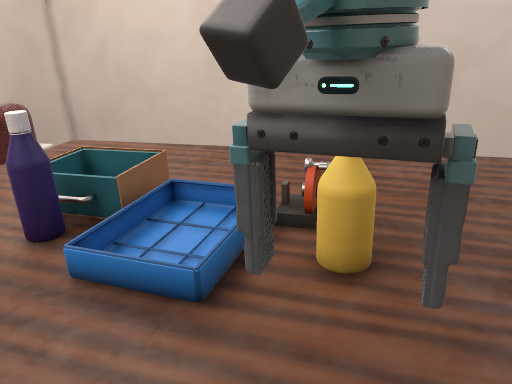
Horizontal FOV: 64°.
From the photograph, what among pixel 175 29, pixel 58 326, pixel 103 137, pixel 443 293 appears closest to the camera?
pixel 443 293

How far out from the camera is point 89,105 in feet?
8.40

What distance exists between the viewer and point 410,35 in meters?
0.18

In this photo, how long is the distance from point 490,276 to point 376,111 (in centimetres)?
48.1

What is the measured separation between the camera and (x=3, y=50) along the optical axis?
2.15 m

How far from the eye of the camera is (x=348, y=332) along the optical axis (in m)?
0.47

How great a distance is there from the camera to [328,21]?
0.17 meters

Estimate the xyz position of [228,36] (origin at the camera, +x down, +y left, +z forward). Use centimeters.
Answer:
(-4.6, 0.8, 12.1)

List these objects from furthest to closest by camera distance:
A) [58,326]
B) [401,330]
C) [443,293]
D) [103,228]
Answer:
[103,228] → [58,326] → [401,330] → [443,293]

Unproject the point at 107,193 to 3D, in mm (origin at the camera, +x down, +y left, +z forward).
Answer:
(3, 277, 759)

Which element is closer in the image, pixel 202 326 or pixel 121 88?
pixel 202 326

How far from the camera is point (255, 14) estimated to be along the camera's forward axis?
119 millimetres

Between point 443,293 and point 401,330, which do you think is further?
point 401,330

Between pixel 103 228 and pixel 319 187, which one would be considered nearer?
pixel 319 187

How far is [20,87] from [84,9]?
1.878 feet

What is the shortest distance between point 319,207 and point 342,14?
40.8 cm

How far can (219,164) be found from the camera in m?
1.08

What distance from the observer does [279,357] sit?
1.423 ft

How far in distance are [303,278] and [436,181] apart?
39.4cm

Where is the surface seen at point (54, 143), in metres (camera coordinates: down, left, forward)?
(-0.302, 1.253, 2.534)

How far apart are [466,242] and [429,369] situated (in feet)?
0.99

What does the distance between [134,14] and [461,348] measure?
7.660 ft

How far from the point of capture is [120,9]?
227.3cm
